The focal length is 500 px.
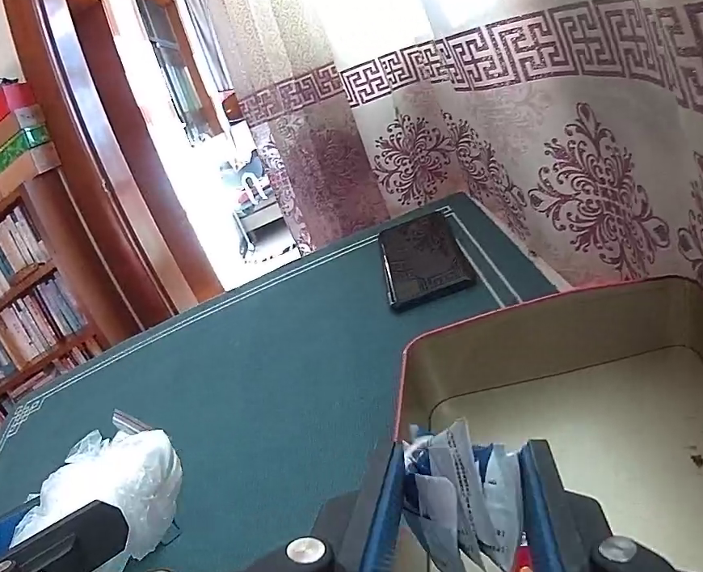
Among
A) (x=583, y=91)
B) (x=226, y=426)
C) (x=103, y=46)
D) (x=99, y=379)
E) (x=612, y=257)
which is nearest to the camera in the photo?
(x=583, y=91)

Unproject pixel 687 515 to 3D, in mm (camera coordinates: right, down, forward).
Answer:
(152, 107, 174)

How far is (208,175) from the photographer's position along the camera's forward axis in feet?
10.878

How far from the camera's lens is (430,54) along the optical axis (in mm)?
495

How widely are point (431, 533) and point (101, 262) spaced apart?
1.747m

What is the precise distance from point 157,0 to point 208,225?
235.3 centimetres

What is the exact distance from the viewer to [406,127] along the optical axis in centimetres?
60.3

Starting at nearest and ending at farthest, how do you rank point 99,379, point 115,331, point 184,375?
point 184,375
point 99,379
point 115,331

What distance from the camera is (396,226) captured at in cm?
59.1

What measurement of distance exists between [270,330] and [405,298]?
0.493 feet

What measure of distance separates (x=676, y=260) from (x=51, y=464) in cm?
62.5

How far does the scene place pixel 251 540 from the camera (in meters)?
0.283

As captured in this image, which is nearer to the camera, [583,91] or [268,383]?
[583,91]

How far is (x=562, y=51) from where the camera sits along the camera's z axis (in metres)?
0.283

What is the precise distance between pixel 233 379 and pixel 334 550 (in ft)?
1.268

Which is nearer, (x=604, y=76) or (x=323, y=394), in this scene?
(x=604, y=76)

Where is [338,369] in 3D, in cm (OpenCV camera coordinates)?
(-1.1, 6.6, 39.8)

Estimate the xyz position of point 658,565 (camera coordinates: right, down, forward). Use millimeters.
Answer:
(47, 45, 59)

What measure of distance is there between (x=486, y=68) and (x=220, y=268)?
9.339 ft

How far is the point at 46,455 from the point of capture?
0.494m

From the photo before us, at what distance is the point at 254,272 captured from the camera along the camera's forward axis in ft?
10.684

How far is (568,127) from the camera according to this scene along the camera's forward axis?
12.51 inches
